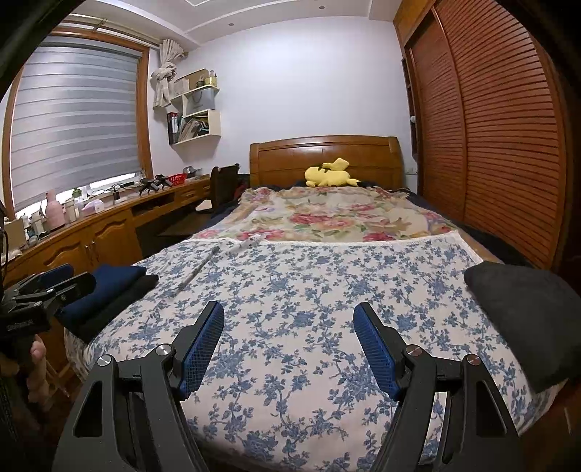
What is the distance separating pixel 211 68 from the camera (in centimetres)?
197.4

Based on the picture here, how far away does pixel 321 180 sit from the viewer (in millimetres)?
2136

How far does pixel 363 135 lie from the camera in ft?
6.991

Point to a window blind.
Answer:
(76, 108)

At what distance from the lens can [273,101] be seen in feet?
6.905

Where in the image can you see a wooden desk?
(108,225)

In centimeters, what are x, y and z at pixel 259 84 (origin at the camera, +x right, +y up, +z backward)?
(-36.6, 176.4, -203.3)

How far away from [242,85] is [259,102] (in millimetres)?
293

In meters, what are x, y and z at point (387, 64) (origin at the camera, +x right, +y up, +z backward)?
(1.000, 1.990, -1.789)

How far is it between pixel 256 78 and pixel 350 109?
3.452ft

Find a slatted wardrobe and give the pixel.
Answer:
[508, 127]

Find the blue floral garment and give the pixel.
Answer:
(309, 290)

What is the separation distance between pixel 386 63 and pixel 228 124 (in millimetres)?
1865

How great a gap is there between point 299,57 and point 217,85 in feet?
3.093

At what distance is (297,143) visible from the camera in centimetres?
223.5

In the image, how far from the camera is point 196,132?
220.9cm

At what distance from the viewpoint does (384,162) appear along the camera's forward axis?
2.140 metres

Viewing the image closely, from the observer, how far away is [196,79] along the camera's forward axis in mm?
1994
